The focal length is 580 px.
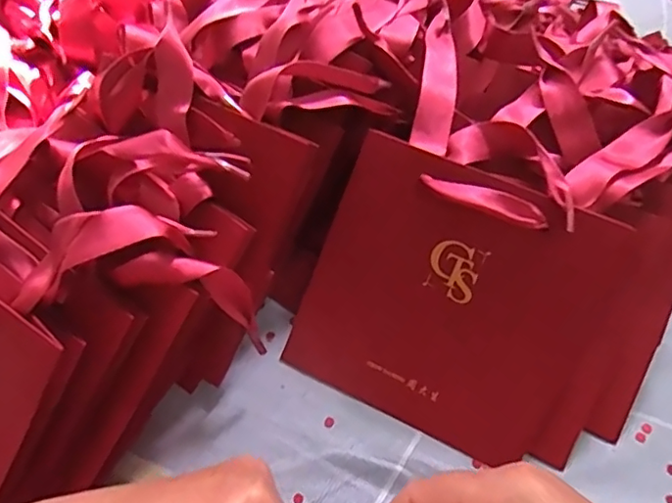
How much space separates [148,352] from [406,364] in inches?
5.21

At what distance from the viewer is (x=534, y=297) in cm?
28.6

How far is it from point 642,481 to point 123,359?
0.874 ft

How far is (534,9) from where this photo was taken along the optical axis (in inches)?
14.99

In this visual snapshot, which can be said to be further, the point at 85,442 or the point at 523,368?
the point at 523,368

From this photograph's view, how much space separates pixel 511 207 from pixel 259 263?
0.423ft

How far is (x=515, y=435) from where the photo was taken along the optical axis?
292mm

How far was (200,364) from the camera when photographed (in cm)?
30.1

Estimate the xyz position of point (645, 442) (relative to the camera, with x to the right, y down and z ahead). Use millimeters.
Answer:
(166, 103, 310)

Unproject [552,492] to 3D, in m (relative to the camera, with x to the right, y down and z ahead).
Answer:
(0.071, 0.080, 0.191)

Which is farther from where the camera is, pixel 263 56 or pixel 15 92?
pixel 15 92

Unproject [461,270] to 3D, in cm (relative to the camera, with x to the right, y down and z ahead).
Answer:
(6.4, 1.0, 29.5)

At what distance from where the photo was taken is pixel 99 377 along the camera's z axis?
0.257 metres

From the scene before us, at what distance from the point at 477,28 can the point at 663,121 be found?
0.119 metres

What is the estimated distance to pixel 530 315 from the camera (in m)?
0.287

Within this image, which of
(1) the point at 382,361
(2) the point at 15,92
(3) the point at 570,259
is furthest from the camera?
(2) the point at 15,92

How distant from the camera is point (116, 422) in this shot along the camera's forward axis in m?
0.267

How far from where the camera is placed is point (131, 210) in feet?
0.809

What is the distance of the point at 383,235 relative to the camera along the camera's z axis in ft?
1.011

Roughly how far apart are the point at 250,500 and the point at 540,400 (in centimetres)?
16.6

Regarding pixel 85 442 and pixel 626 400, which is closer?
pixel 85 442

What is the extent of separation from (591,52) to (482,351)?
18.2 centimetres

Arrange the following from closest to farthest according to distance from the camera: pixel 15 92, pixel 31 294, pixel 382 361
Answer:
1. pixel 31 294
2. pixel 382 361
3. pixel 15 92
